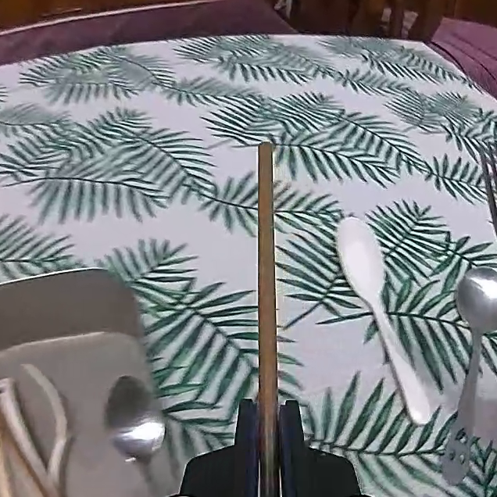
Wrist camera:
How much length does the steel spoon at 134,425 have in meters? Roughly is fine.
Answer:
0.04 m
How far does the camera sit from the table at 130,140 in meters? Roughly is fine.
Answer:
0.42 m
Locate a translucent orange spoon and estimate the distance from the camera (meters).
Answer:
translucent orange spoon not found
